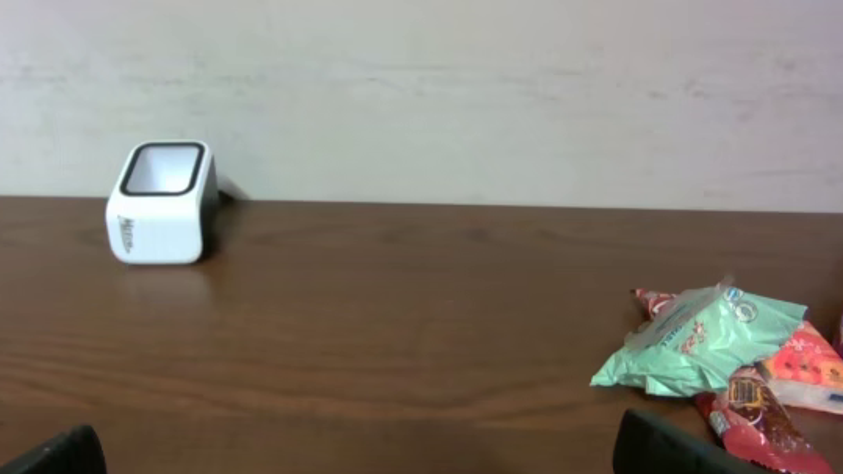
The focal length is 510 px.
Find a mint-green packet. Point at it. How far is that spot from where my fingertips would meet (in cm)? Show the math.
Where the fingertips would meet: pixel (347, 465), depth ≈ 9.5 cm
Mint-green packet: pixel (723, 327), depth ≈ 32.3 cm
Forward = object depth - fingertip depth = 32.3 - 9.5 = 22.8 cm
Right of the fingertips ≈ 24.1 cm
Down from the fingertips ≈ -0.4 cm
Total distance = √(forward² + right² + down²) = √(22.8² + 24.1² + (-0.4)²) = 33.2 cm
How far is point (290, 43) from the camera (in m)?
0.522
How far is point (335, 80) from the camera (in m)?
0.537
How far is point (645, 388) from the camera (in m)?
0.323
